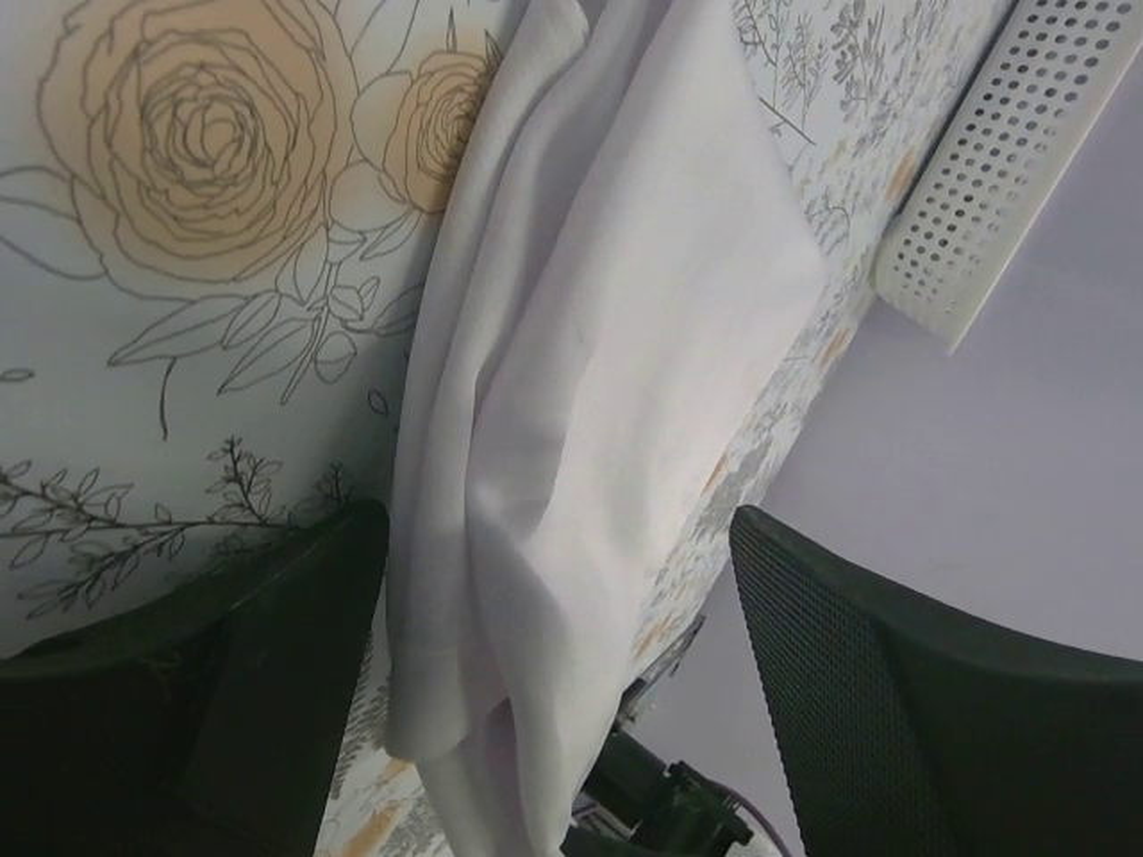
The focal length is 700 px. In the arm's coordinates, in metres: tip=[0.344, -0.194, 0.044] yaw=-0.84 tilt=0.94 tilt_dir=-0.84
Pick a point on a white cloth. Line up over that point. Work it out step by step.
White cloth: pixel (640, 290)
Spot straight below the gripper: (546, 516)
Gap right in the image ≈ 0.046 m
Gap up in the image ≈ 0.027 m
Image right, in the arm's axes = (cos(yaw), sin(yaw)) = (cos(-0.84), sin(-0.84)) = (0.667, -0.745)
Image up, in the arm's axes = (-sin(yaw), cos(yaw)) = (0.745, 0.667)
Move = gap right × image right + gap up × image up = 0.046 × (0.667, -0.745) + 0.027 × (0.745, 0.667) = (0.051, -0.016) m
New position = tip + move = (0.344, -0.194) + (0.051, -0.016) = (0.395, -0.210) m
Distance to move = √(0.051² + (-0.016)²) = 0.053 m
Already lined up (within 0.02 m)? 0.053 ≥ 0.02, so no
